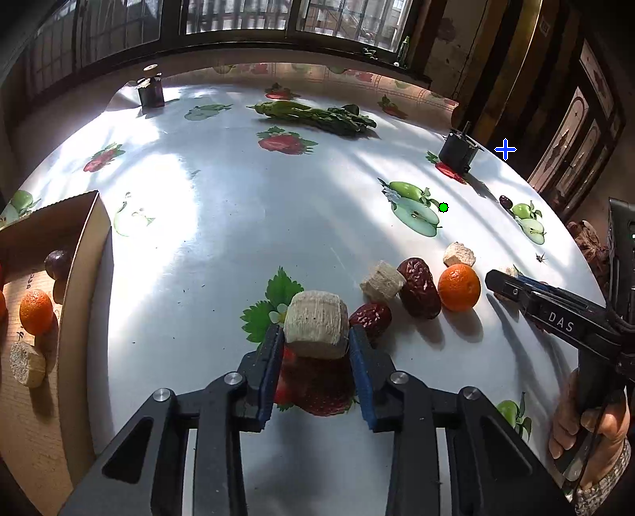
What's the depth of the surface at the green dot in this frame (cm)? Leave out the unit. 25.6
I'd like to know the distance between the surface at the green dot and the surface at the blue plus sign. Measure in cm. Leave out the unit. 130.5
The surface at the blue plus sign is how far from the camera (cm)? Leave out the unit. 95.3
